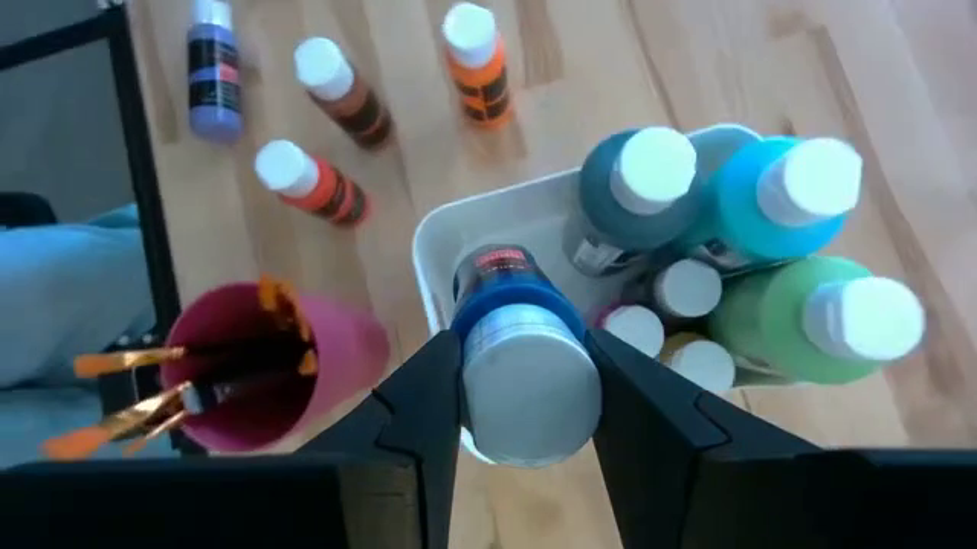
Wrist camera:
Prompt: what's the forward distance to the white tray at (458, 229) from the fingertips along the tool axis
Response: About 19.9 centimeters, forward only.

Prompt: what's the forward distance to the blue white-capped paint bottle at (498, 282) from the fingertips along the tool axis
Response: About 0.9 centimeters, forward only.

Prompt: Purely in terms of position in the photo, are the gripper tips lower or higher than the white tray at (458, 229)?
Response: In the photo, the gripper tips appear lower than the white tray at (458, 229).

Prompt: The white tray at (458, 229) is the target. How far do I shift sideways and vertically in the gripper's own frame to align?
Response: Go 2.8 centimeters left and 2.9 centimeters down.

